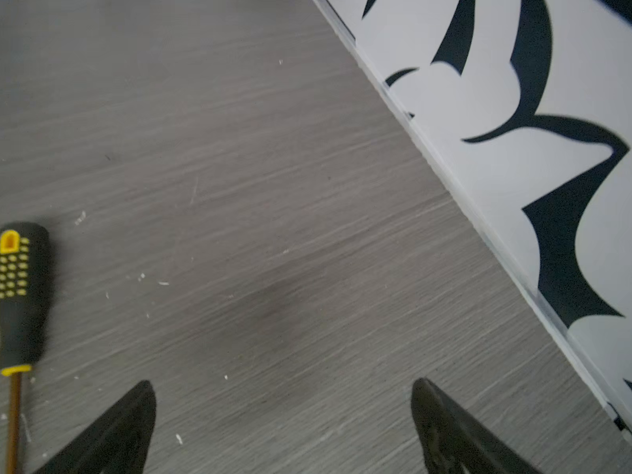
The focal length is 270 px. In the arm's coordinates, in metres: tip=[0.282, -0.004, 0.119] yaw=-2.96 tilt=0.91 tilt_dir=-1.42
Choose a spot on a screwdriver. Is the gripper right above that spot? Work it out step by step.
Screwdriver: at (21, 272)
Going straight down, the gripper lands at: (280, 381)
Gap right in the image ≈ -0.178 m
Gap up in the image ≈ 0.064 m
Image right, in the arm's axes = (cos(yaw), sin(yaw)) = (cos(-2.96), sin(-2.96)) = (-0.984, -0.181)
Image up, in the arm's axes = (-sin(yaw), cos(yaw)) = (0.181, -0.984)
Move = gap right × image right + gap up × image up = -0.178 × (-0.984, -0.181) + 0.064 × (0.181, -0.984) = (0.187, -0.031) m
Goal = tip + move = (0.282, -0.004) + (0.187, -0.031) = (0.469, -0.035) m
Distance to move = √(0.187² + (-0.031)²) = 0.190 m
Lined up (within 0.02 m)? 0.190 ≥ 0.02, so no
